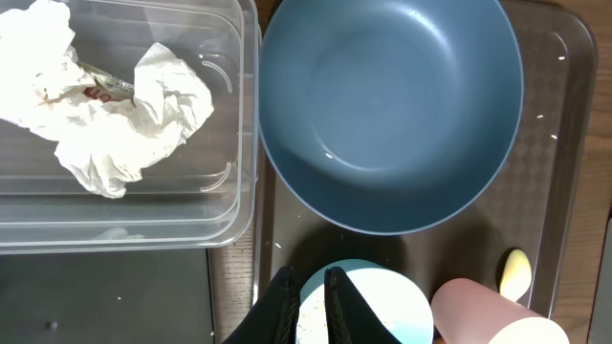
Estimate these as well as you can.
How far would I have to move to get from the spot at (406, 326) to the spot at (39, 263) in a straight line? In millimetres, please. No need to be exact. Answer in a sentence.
The 3D distance between the spot at (406, 326) and the spot at (39, 263) comes to 297mm.
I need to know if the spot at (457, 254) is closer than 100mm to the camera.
no
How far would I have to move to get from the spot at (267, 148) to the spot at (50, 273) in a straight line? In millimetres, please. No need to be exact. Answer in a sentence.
The distance from the spot at (267, 148) to the spot at (50, 273) is 202mm.
